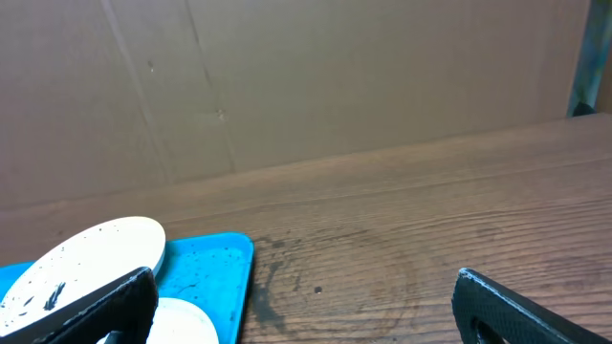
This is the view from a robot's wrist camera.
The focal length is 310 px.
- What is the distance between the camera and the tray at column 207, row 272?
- 376 mm.
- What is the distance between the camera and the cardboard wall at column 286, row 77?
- 566 mm.
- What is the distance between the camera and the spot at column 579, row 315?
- 252 mm.
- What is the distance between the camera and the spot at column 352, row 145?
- 618 mm.
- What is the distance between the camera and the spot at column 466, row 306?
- 87 mm.
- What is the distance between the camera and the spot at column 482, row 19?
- 516 mm.
